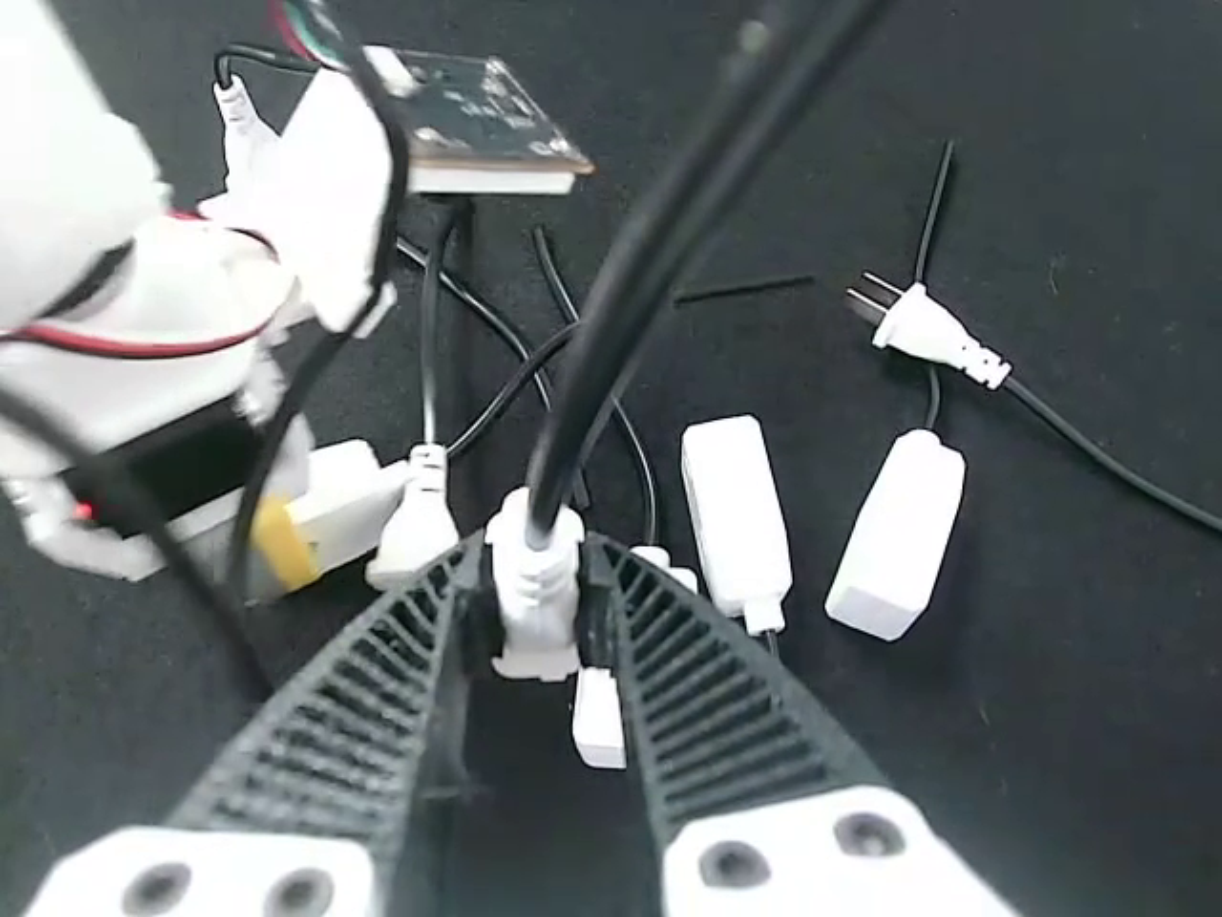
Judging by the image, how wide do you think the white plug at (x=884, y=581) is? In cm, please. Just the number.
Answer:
2.3
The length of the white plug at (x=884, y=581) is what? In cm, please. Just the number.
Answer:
5.5
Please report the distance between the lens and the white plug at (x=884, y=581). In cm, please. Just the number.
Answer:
21.3
